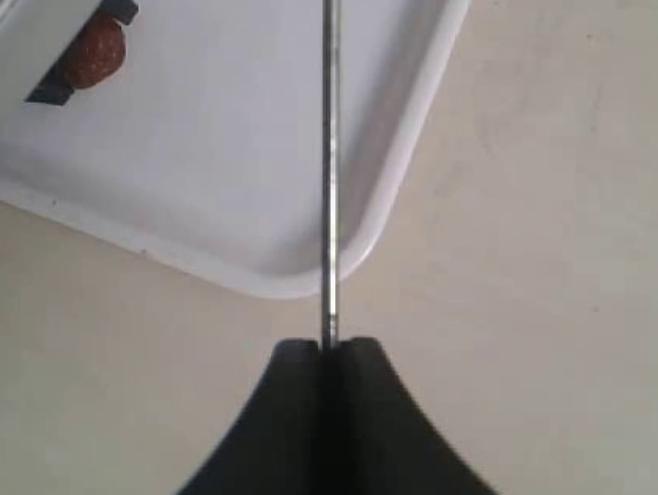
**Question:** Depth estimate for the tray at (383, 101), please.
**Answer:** That's 23.2 cm.

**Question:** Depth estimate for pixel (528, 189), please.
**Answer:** That's 22.5 cm.

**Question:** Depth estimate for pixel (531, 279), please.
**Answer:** That's 22.1 cm.

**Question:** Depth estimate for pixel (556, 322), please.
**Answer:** That's 21.8 cm.

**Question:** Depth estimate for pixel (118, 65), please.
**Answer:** That's 24.3 cm.

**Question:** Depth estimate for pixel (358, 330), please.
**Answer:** That's 22.4 cm.

